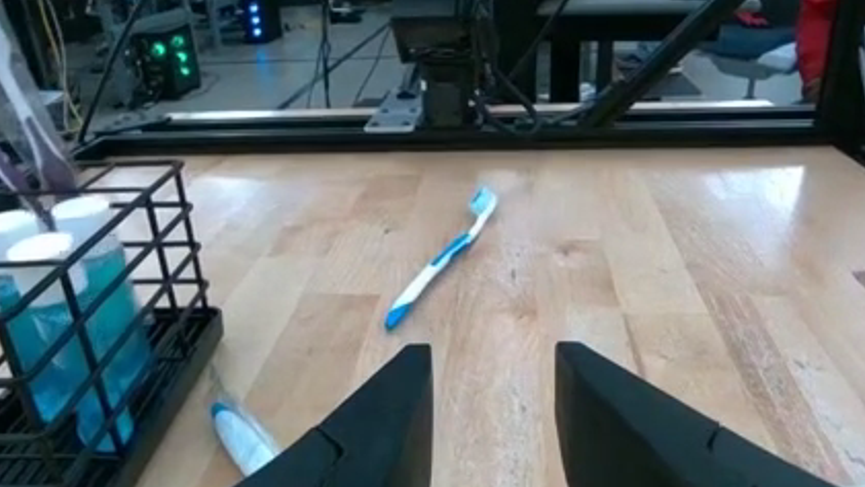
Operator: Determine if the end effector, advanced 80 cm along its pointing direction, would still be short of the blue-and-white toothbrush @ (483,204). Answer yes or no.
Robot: no
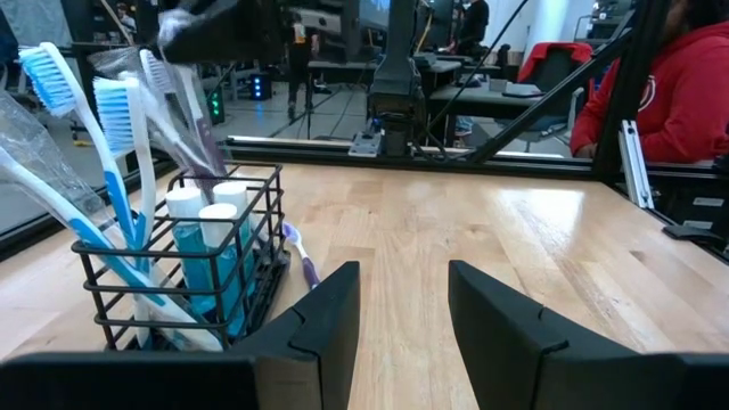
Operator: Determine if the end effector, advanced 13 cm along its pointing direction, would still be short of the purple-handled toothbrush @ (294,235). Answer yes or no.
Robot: yes
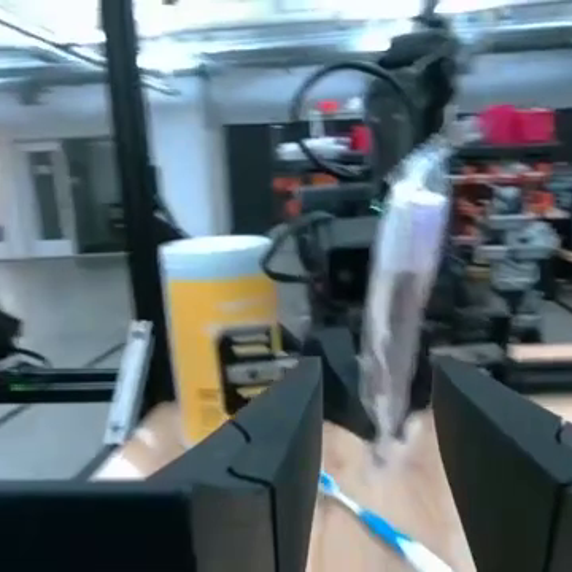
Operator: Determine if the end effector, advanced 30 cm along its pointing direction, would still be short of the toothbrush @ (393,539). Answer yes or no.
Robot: no
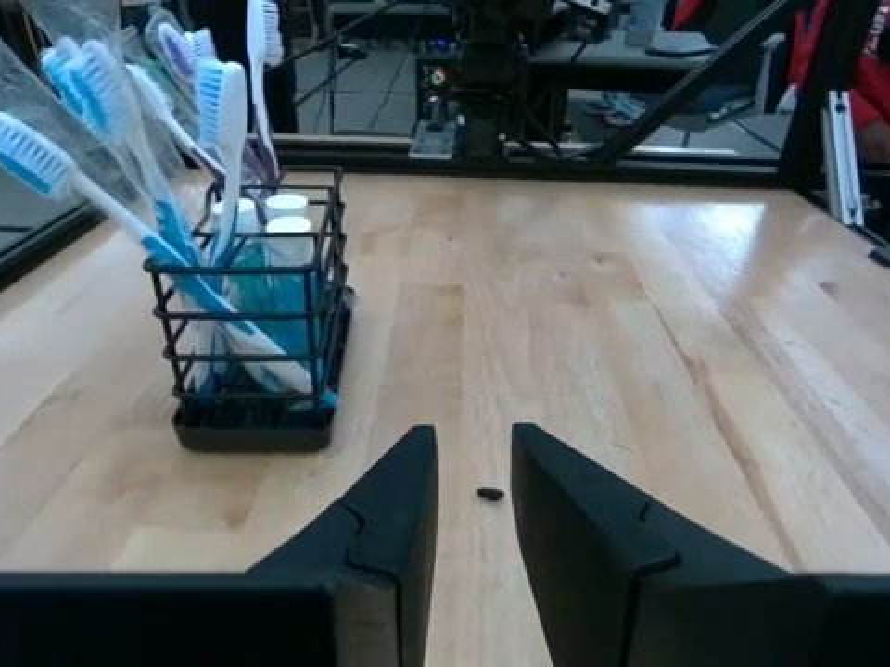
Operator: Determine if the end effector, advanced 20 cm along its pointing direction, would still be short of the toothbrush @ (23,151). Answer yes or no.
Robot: no
